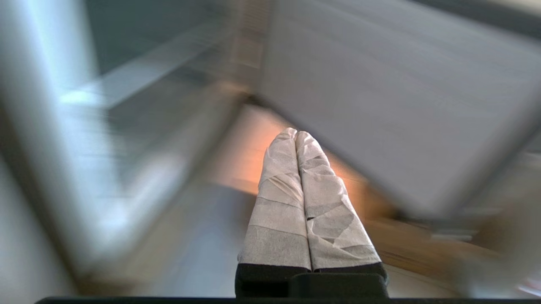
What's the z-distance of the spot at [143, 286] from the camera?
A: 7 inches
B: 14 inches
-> B: 14 inches
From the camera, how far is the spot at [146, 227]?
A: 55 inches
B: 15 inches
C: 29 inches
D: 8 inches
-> B: 15 inches
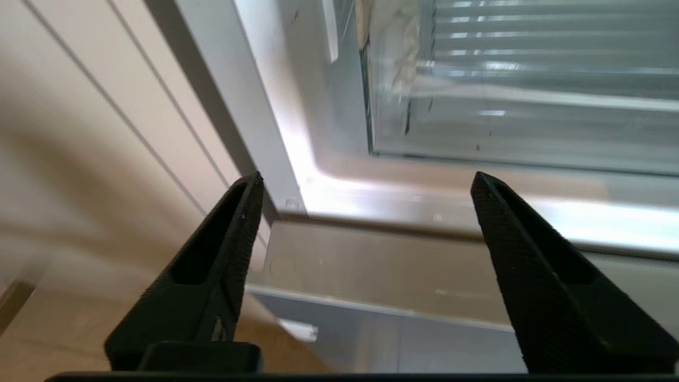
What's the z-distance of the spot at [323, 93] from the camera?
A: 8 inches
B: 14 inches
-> A: 8 inches
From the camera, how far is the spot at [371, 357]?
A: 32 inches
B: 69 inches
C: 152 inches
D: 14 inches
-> D: 14 inches
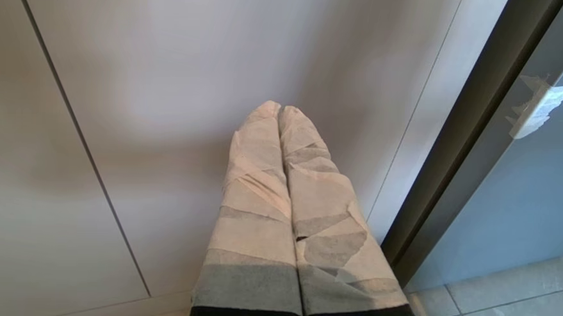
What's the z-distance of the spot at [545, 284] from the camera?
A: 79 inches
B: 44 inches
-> B: 44 inches
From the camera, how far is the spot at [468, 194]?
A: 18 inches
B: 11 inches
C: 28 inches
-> C: 28 inches
